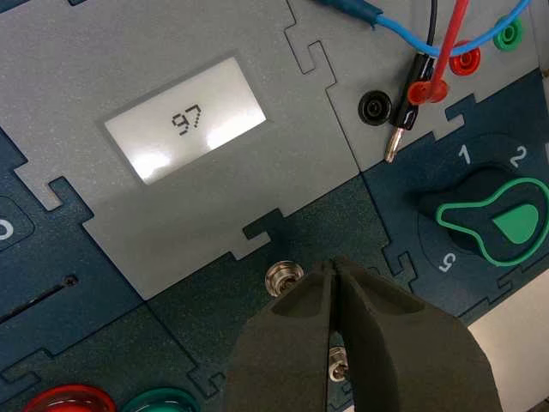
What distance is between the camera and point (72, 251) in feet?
0.45

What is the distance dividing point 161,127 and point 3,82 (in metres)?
0.05

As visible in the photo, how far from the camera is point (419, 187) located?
0.16 meters

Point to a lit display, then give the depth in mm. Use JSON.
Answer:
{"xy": [184, 121], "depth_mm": 134}

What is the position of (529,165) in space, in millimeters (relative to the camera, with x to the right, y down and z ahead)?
(129, -21, 176)

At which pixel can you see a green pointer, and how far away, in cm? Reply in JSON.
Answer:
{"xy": [494, 221], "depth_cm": 15.3}

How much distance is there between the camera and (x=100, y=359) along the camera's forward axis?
150 millimetres

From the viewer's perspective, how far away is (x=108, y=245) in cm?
13.9

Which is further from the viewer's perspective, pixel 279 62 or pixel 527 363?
pixel 527 363

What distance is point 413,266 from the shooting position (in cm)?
17.5

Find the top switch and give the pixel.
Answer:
(284, 278)

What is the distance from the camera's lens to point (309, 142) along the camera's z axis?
0.480ft

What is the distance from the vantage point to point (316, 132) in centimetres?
14.6

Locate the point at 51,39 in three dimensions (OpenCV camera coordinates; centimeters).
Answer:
(-6.7, -5.1, 11.8)

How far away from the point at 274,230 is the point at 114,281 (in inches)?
2.47

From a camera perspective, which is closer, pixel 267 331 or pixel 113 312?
pixel 267 331

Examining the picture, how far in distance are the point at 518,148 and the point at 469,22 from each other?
2.60 inches

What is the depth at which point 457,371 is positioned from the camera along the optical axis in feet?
0.22

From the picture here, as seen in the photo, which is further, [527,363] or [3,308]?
[527,363]

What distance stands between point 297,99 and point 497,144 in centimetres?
10.1
